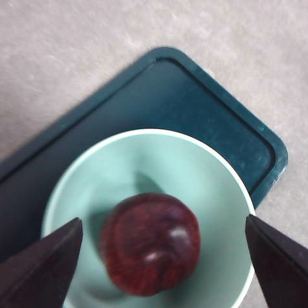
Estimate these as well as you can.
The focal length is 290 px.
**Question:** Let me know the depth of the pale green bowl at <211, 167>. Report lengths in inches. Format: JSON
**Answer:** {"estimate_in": 7.6}

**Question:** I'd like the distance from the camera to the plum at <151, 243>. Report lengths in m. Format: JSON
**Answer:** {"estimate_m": 0.161}

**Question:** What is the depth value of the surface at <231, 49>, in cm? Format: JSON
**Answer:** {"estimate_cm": 29.9}

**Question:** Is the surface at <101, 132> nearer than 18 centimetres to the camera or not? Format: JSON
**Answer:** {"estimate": false}

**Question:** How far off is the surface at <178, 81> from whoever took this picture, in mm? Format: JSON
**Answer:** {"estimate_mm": 269}

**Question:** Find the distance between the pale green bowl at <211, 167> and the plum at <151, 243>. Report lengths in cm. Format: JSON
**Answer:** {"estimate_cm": 6.7}

